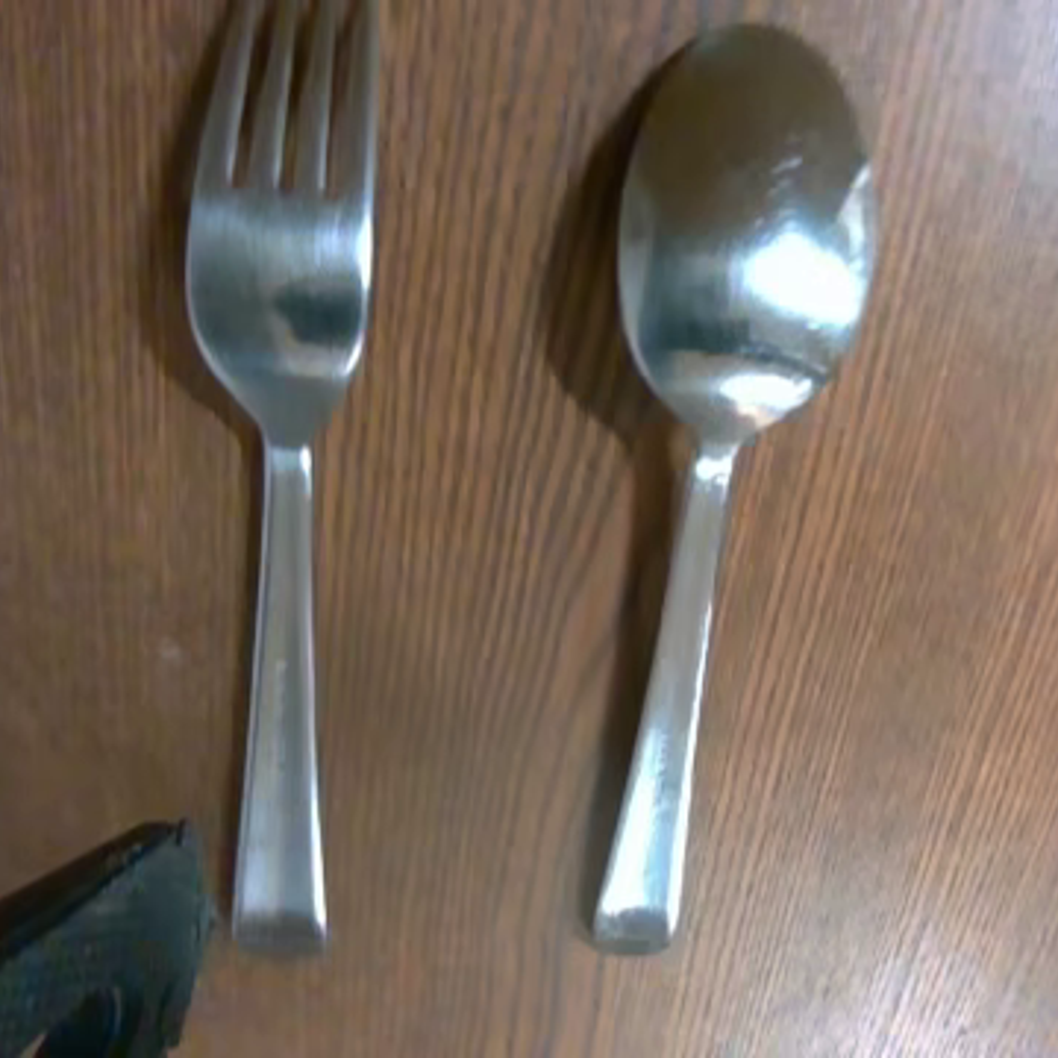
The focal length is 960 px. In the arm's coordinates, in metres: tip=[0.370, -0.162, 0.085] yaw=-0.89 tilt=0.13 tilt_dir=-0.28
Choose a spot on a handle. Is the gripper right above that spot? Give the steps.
Handle: at (280, 921)
Spot straight below the gripper: (602, 542)
Gap right in the image: about -0.071 m
Gap up in the image: about -0.083 m
Image right, in the arm's axes = (cos(yaw), sin(yaw)) = (cos(-0.89), sin(-0.89)) = (0.629, -0.777)
Image up, in the arm's axes = (-sin(yaw), cos(yaw)) = (0.777, 0.629)
Move = gap right * image right + gap up * image up = -0.071 * (0.629, -0.777) + (-0.083) * (0.777, 0.629) = (-0.109, 0.003) m
New position = tip + move = (0.370, -0.162) + (-0.109, 0.003) = (0.261, -0.159) m
Length of the move = sqrt((-0.109)^2 + 0.003^2) = 0.109 m
Lined up (within 0.02 m)? 0.109 >= 0.02, so no
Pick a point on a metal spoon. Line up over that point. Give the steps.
Metal spoon: at (750, 204)
Spot straight below the gripper: (602, 542)
Gap right in the image: about 0.023 m
Gap up in the image: about 0.061 m
Image right, in the arm's axes = (cos(yaw), sin(yaw)) = (cos(-0.89), sin(-0.89)) = (0.629, -0.777)
Image up, in the arm's axes = (-sin(yaw), cos(yaw)) = (0.777, 0.629)
Move = gap right * image right + gap up * image up = 0.023 * (0.629, -0.777) + 0.061 * (0.777, 0.629) = (0.062, 0.020) m
New position = tip + move = (0.370, -0.162) + (0.062, 0.020) = (0.432, -0.142) m
Length of the move = sqrt(0.062^2 + 0.020^2) = 0.065 m
Already lined up (within 0.02 m)? 0.065 >= 0.02, so no
